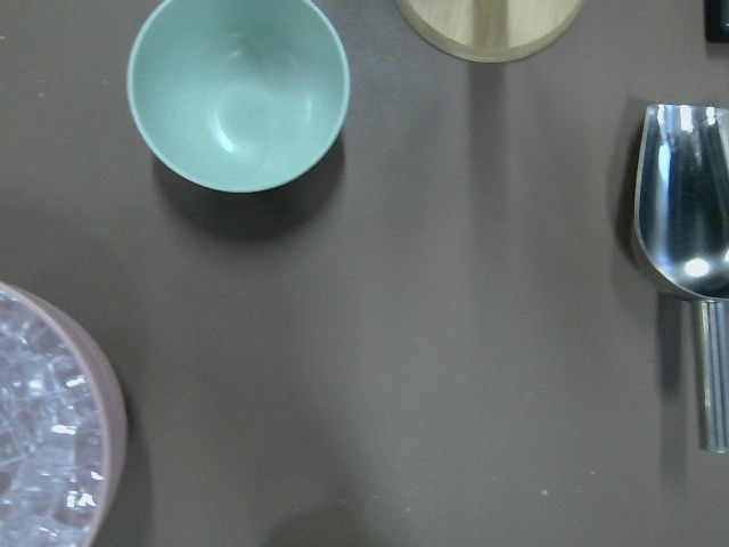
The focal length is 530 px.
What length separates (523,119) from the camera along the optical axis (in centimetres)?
38.1

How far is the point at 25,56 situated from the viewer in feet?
1.23

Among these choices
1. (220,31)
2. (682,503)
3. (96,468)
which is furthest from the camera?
(682,503)

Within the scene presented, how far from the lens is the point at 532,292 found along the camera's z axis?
1.236 ft

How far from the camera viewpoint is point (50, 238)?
0.37 meters

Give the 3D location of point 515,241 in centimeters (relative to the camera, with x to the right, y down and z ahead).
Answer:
(10.7, -2.2, 37.8)

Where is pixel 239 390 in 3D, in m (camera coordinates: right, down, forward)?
(-0.088, 0.083, 0.369)

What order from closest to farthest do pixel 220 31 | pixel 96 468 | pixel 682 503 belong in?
pixel 96 468
pixel 220 31
pixel 682 503

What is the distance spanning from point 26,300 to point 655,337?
1.311ft

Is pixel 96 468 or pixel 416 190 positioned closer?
pixel 96 468

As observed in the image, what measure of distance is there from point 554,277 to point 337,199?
0.17 meters

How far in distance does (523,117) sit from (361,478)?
11.09 inches

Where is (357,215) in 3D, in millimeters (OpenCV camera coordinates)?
(-6, -40, 376)

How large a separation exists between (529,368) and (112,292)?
299 mm

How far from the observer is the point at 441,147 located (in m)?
0.38

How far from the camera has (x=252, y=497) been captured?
36.7 cm

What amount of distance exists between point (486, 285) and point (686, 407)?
0.17 meters

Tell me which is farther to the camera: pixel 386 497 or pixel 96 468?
pixel 386 497

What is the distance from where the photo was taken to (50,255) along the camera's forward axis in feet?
1.21

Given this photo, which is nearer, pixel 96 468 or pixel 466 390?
pixel 96 468

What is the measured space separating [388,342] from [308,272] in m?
0.08

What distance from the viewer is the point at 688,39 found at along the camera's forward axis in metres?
0.39

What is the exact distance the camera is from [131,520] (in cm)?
36.4
